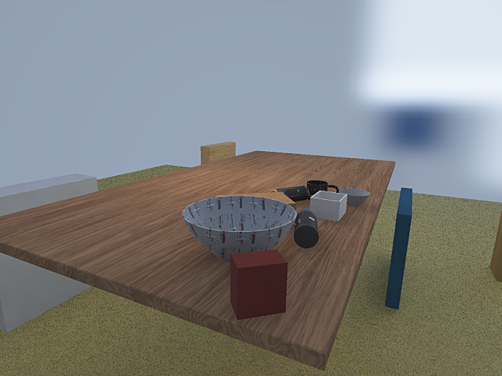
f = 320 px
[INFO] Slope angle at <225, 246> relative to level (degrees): 57
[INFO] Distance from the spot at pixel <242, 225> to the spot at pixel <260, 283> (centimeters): 31.5
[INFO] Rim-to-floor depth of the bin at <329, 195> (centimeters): 5.7
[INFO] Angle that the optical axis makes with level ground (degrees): 14
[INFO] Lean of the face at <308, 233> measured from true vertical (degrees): 0
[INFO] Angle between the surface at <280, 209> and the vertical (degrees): 21
